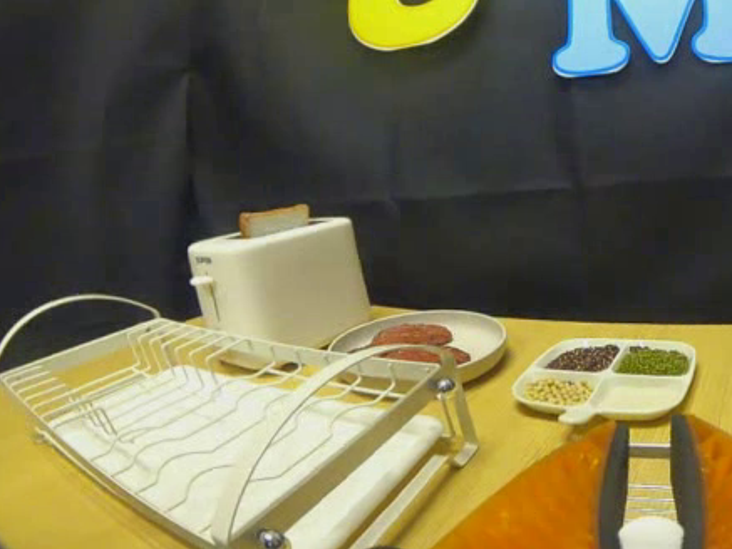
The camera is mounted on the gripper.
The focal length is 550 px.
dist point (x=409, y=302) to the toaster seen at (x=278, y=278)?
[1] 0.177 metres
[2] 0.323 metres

2

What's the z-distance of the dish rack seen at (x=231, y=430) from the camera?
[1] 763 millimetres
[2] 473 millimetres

2

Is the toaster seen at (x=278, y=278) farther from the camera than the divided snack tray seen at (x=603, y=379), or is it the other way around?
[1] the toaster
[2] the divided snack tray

1

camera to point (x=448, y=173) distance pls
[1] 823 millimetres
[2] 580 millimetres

1

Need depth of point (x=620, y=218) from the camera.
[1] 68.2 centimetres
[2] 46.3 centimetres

1

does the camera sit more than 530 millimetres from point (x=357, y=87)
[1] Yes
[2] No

1

